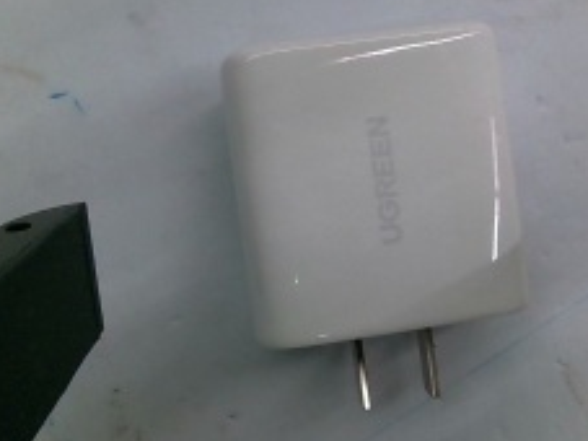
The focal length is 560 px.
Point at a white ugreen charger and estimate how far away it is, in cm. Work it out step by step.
Pixel: (376, 190)
Edges: (356, 37), (394, 330)
Size in the image = √((394 - 356)² + (330 - 37)²) = 295 px
Real size ≈ 4.7 cm
Depth = focal length · real size / size in the image = 560 · 4.7 / 295 = 8.9 cm
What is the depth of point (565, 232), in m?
0.120
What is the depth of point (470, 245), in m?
0.090
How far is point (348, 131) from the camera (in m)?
0.089
